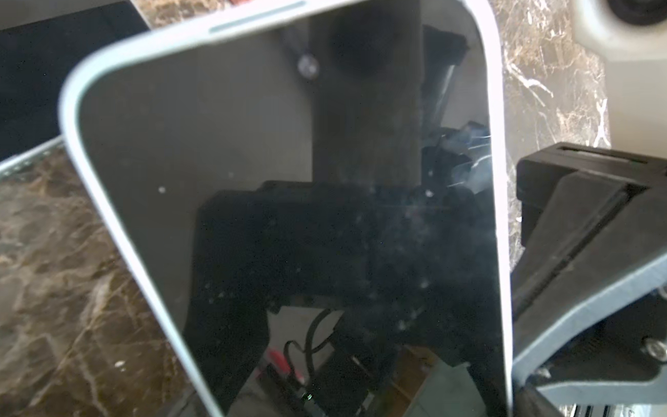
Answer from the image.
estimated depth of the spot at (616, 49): 3.4 inches
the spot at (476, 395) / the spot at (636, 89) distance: 4.1 inches
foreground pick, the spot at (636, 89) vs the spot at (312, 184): the spot at (312, 184)
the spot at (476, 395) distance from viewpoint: 3.3 inches
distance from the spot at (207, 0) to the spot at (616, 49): 5.2 inches
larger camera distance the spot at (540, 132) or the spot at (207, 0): the spot at (540, 132)
